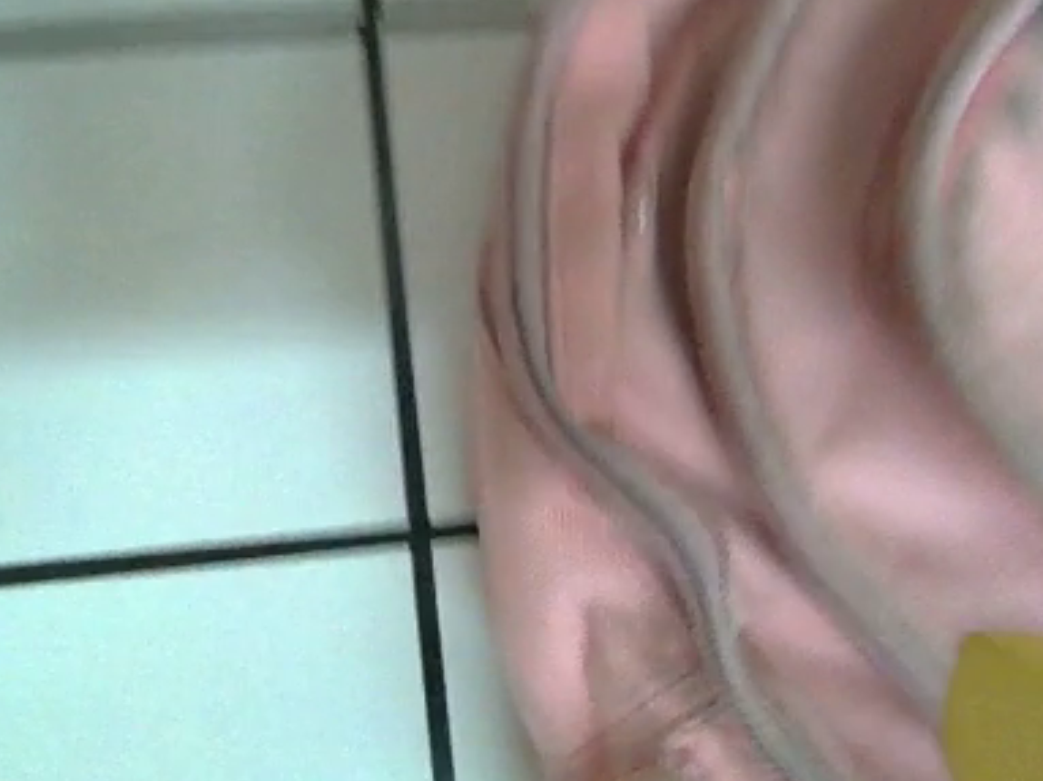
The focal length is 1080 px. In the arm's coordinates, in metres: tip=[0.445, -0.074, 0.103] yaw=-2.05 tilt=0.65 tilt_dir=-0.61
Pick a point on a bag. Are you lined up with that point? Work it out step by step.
Bag: at (785, 44)
Where the gripper would land if lowered straight down: (365, 589)
Offset right in the picture ~ 0.062 m
Offset up in the picture ~ 0.085 m
Picture right, in the arm's axes = (cos(yaw), sin(yaw)) = (cos(-2.05), sin(-2.05)) = (-0.461, -0.887)
Picture up, in the arm's axes = (-sin(yaw), cos(yaw)) = (0.887, -0.461)
Move = offset right * picture right + offset up * picture up = 0.062 * (-0.461, -0.887) + 0.085 * (0.887, -0.461) = (0.047, -0.094) m
Target = tip + move = (0.445, -0.074) + (0.047, -0.094) = (0.492, -0.168) m
Length of the move = sqrt(0.047**2 + (-0.094)**2) = 0.105 m
Lined up (within 0.02 m)? 0.105 >= 0.02, so no
